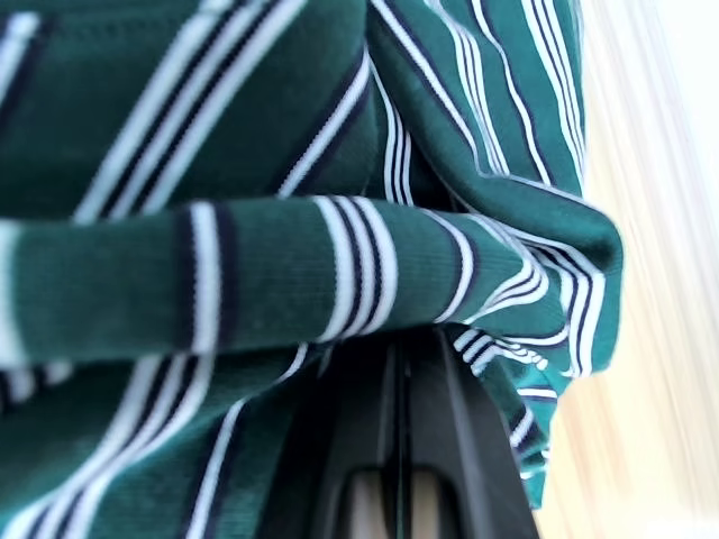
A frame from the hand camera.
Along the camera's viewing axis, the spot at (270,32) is 2.6 in out.
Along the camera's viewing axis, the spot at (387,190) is 3.5 in out.
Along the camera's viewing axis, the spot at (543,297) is 3.4 in out.
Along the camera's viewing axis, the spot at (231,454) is 2.8 in out.
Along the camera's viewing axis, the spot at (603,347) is 4.5 in out.
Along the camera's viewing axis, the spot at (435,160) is 3.6 in out.
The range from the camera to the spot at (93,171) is 2.5 in.
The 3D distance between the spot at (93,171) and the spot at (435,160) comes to 3.0 in.
